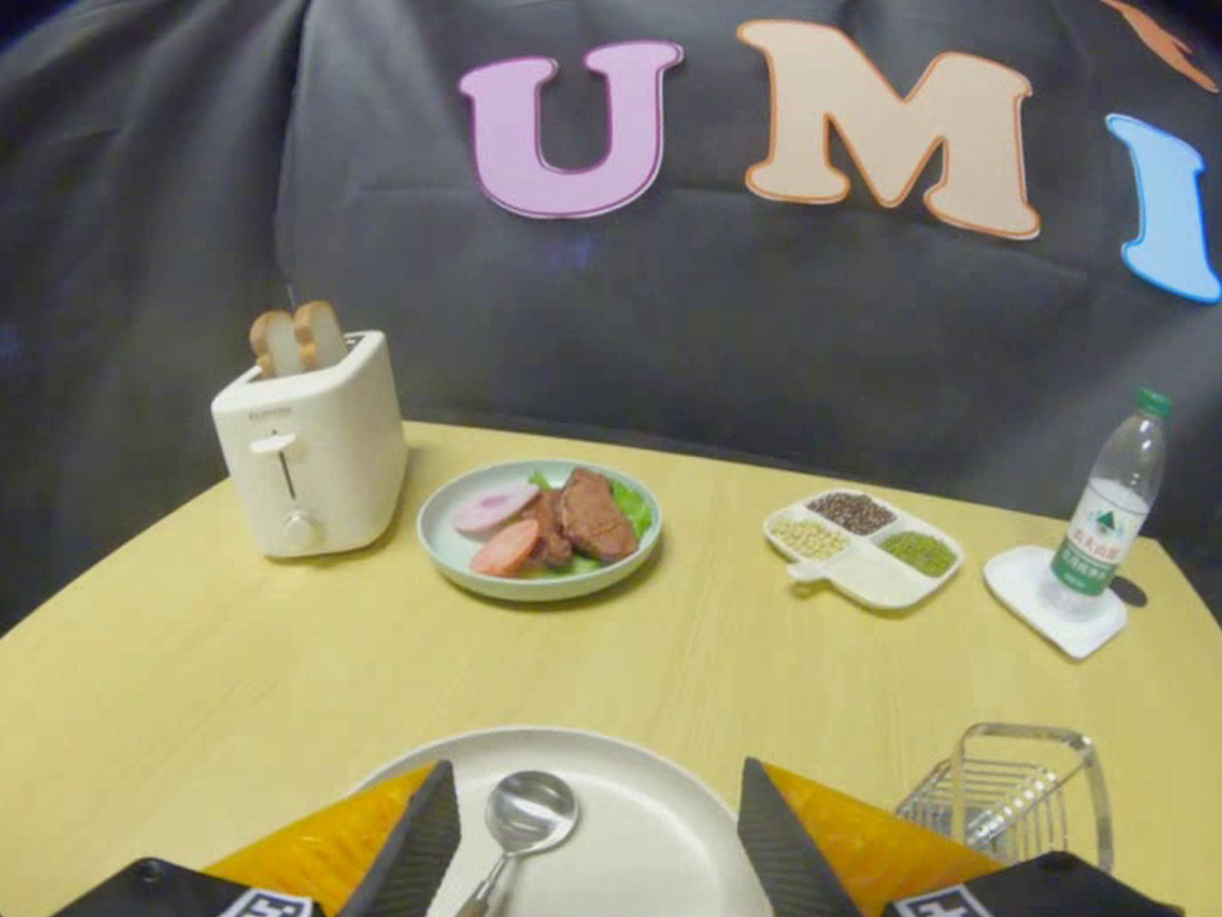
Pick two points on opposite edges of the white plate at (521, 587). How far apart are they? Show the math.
Real span ≈ 21.9 cm
Opposite edges: (418, 530), (661, 530)
Span in pixels = 661 - 418 = 243 px
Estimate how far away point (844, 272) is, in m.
0.57
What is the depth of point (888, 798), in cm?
27.6
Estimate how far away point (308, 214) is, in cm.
68.9
